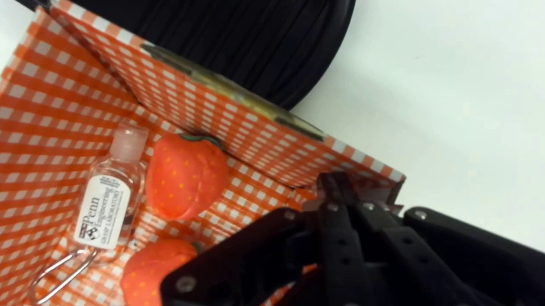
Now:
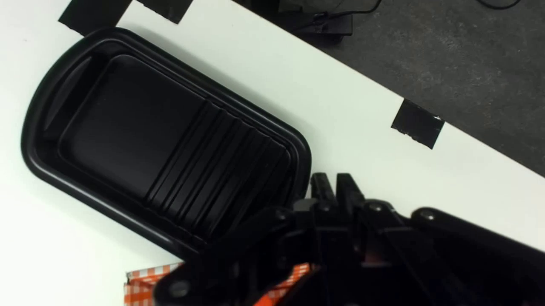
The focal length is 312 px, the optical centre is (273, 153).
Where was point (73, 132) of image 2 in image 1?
out of view
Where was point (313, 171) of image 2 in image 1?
[354, 14]
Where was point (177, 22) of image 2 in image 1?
out of view
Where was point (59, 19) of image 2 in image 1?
out of view
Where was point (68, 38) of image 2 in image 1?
out of view
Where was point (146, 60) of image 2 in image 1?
out of view
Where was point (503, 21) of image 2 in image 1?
out of view
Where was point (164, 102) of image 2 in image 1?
out of view
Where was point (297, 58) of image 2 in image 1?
out of view
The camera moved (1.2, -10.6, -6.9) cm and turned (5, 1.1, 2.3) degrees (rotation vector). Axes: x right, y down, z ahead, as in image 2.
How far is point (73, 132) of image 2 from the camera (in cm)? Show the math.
Same point in image 1: out of view, so can't triangulate
Depth ≈ 30.0 cm
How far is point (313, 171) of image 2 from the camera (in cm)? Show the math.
Same point in image 1: (354, 14)
Lens distortion: small
Corrected for the turn = (354, 14) rotated by (-5, -1.1, -2.3) degrees = (340, 43)
Shift in y = 43 − 171 = -128 px
Pixels from centre = 43 − 153 = -110 px
Depth = (focal length × move down − pixels from centre × move ahead) ÷ shift = (312 × (-10.6) − (-110) × (-6.9)) ÷ (-128) = (-3307.2 − 759) ÷ (-128) = -4066.2 ÷ (-128) = 31.8 cm
